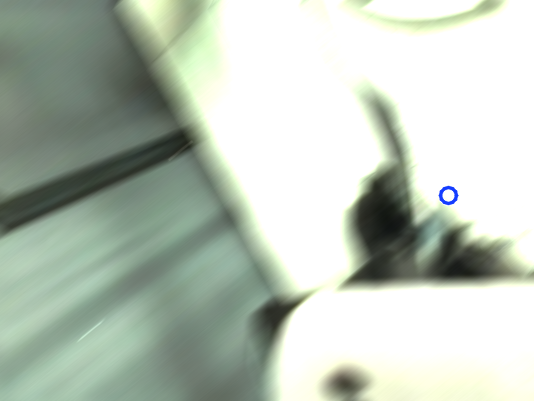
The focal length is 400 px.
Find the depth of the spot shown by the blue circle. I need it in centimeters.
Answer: By my estimate, the spot shown by the blue circle is 46.5 centimeters from the camera.
